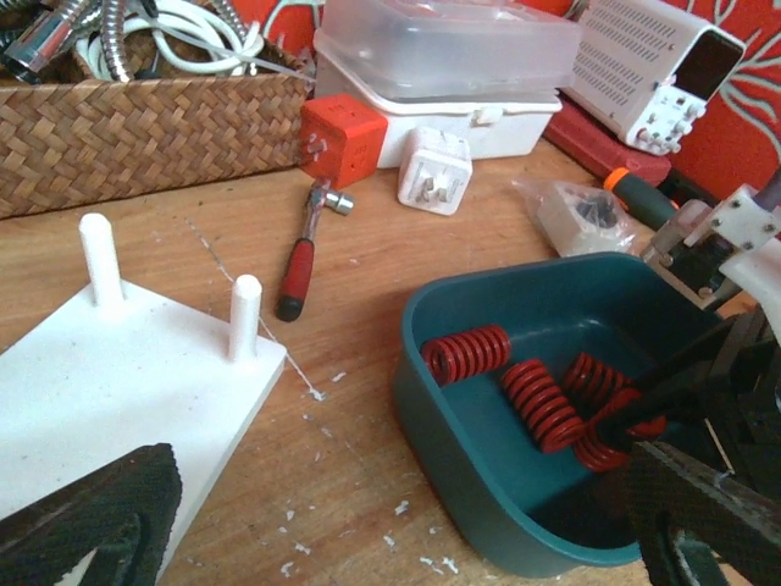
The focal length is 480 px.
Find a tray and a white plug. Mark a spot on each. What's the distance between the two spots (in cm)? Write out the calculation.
Tray: at (452, 429), depth ≈ 20.8 cm
White plug: at (433, 170), depth ≈ 41.6 cm
Gap in the image plane ≈ 16.9 cm
Depth gap = 41.6 - 20.8 = 20.8 cm
Distance = √(gap in the image plane² + depth gap²) = √(16.9² + 20.8²) = 26.8 cm
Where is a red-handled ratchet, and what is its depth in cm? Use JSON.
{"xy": [299, 263], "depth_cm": 32.3}
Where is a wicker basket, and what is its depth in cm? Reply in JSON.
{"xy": [136, 136], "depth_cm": 31.5}
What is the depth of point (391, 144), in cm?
45.3
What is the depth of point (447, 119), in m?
0.469
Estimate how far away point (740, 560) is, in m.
0.058
